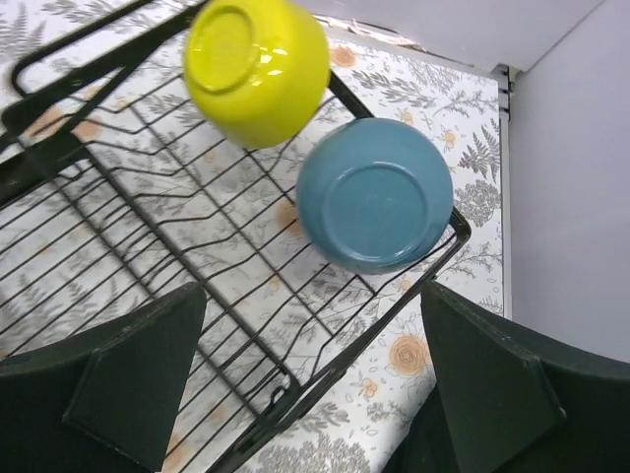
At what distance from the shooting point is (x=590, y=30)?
0.429m

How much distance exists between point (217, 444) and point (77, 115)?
289 mm

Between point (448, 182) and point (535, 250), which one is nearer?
point (448, 182)

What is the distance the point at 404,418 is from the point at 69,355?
359 millimetres

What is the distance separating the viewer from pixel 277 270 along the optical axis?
38.0 centimetres

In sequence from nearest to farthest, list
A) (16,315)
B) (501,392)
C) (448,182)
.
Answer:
1. (501,392)
2. (448,182)
3. (16,315)

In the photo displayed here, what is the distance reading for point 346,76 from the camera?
454 mm

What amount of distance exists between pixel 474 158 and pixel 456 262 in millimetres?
136

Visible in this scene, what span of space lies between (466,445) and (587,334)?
345 mm

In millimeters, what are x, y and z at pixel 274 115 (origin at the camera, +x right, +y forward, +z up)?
(-28, 264, 85)

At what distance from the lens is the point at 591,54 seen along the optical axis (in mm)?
422

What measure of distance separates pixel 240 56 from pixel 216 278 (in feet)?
0.655

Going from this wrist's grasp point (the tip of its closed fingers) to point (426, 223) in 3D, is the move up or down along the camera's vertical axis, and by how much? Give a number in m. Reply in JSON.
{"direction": "up", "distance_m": 0.031}

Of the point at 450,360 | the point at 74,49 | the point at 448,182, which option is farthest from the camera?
the point at 74,49

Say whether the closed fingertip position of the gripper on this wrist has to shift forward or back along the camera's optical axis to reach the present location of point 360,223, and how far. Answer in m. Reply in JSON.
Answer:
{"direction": "forward", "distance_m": 0.109}

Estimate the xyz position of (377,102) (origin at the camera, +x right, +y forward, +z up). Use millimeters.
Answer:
(73, 455, 162)

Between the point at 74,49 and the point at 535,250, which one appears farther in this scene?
the point at 535,250

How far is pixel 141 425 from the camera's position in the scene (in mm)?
95

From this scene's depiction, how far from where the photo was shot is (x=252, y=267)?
376mm

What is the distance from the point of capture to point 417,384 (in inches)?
15.17

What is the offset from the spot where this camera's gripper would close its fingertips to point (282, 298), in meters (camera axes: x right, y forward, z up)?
(-0.031, 0.226, -0.036)

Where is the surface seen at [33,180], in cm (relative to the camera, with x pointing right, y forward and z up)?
(-22.9, 31.1, 4.9)

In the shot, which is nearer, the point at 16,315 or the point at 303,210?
the point at 303,210

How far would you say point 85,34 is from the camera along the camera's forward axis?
0.235m

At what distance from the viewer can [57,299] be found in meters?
0.332

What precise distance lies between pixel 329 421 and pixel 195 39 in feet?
1.092

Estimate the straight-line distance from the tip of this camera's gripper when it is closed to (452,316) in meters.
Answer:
0.054
